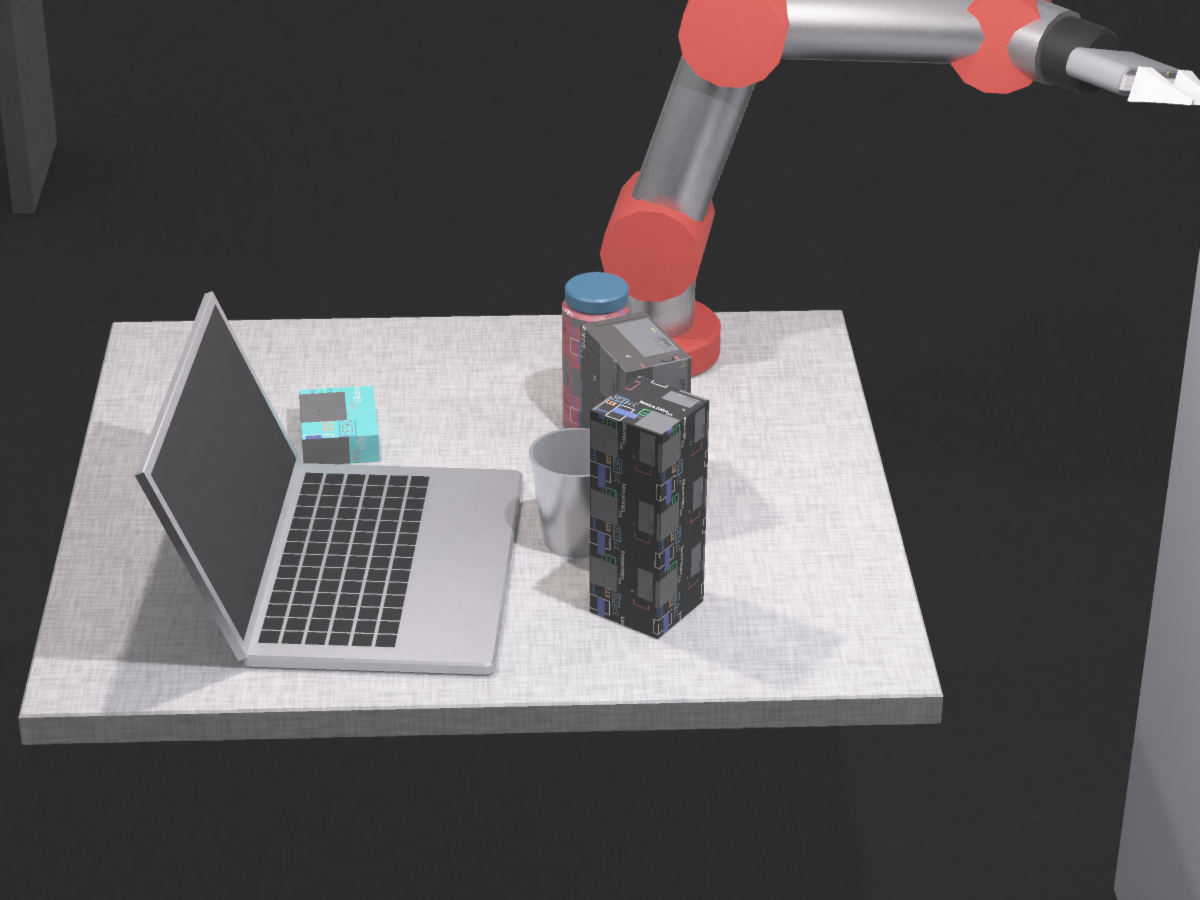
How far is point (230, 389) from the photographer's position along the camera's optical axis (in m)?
2.276

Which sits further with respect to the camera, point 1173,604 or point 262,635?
point 1173,604

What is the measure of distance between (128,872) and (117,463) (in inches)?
33.77

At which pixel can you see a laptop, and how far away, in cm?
[322, 532], 228.9 cm

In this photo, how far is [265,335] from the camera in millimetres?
2621

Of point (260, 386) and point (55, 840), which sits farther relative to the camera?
point (55, 840)

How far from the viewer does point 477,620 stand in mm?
2178

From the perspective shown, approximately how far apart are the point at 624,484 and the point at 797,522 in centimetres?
26.1

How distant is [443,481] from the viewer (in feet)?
7.757

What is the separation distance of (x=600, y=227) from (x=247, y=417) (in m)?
2.338

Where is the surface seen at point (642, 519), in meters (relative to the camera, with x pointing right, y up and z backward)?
(0.034, -0.056, -2.128)

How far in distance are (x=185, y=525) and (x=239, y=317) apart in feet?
7.329

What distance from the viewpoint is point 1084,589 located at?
363.1cm

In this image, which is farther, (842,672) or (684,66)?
(684,66)

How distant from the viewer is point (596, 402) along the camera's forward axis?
2308 mm

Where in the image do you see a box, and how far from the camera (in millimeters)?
(339, 425), 2413 millimeters

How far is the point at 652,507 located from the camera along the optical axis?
2116mm

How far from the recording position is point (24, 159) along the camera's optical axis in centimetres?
456.0

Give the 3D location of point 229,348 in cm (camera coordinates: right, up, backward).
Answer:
(-32.1, 8.8, -230.3)
